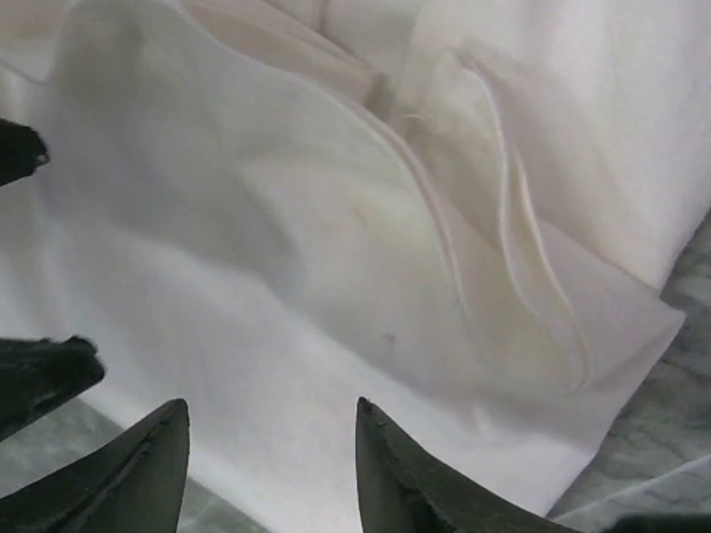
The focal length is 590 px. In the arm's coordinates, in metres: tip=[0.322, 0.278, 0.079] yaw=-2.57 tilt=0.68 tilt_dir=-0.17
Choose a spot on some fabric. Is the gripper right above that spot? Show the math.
Fabric: at (286, 289)
Where the gripper would land: (348, 348)
Gap right in the image ≈ -0.023 m
Gap up in the image ≈ 0.015 m
Image right, in the arm's axes = (cos(yaw), sin(yaw)) = (cos(-2.57), sin(-2.57)) = (-0.841, -0.541)
Image up, in the arm's axes = (-sin(yaw), cos(yaw)) = (0.541, -0.841)
Move = gap right * image right + gap up * image up = -0.023 * (-0.841, -0.541) + 0.015 * (0.541, -0.841) = (0.027, 0.000) m
Target = tip + move = (0.322, 0.278) + (0.027, 0.000) = (0.349, 0.278) m
Length of the move = sqrt(0.027^2 + 0.000^2) = 0.027 m
Lined up (within 0.02 m)? 0.027 >= 0.02, so no
